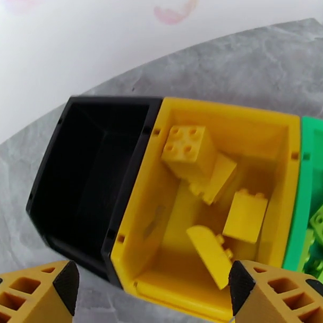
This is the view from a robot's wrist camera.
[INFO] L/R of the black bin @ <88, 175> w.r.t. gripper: Left
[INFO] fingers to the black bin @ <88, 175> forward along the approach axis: 19 cm
